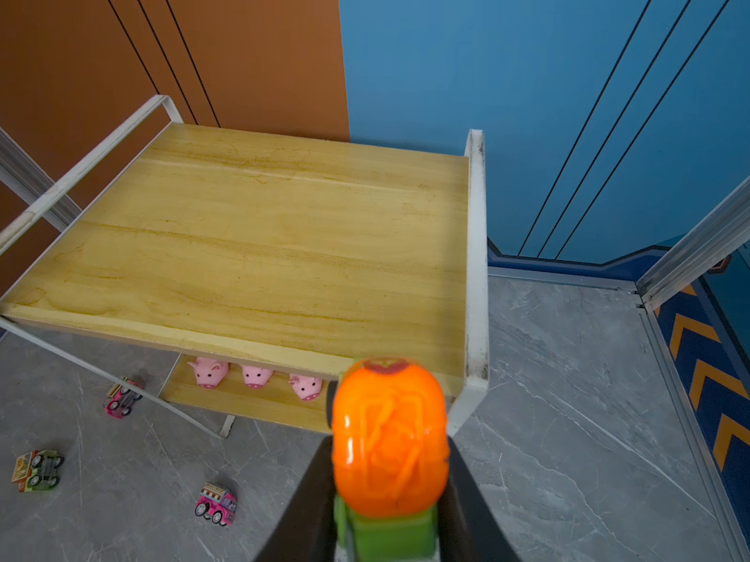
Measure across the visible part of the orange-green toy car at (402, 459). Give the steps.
Physical size ≈ 2.5 cm
Endpoints: (333, 462), (449, 458)
Size in pixels = √((449 - 333)² + (462 - 458)²) = 116 px
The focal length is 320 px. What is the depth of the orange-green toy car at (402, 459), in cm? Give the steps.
Depth = focal length · physical size / size in pixels = 320 · 2.5 / 116 = 6.9 cm
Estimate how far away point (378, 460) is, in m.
0.066
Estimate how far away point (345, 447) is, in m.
0.067
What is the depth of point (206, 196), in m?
0.248
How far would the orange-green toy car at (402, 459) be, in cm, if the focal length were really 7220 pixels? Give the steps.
Depth = focal length · physical size / size in pixels = 7220 · 2.5 / 116 = 155.6 cm
